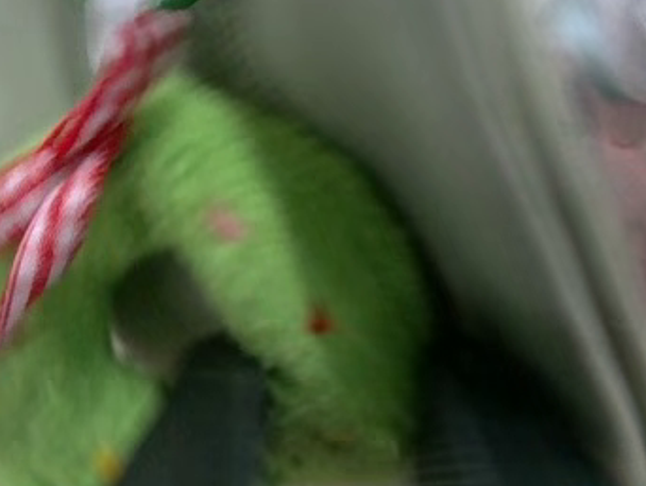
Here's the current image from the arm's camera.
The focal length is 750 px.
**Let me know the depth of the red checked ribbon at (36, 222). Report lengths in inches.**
3in

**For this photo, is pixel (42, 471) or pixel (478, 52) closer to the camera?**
pixel (478, 52)

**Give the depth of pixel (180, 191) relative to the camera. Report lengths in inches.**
3in

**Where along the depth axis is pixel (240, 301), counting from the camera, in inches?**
3in

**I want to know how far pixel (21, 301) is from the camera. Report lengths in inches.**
3in

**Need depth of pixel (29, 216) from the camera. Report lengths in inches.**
3in

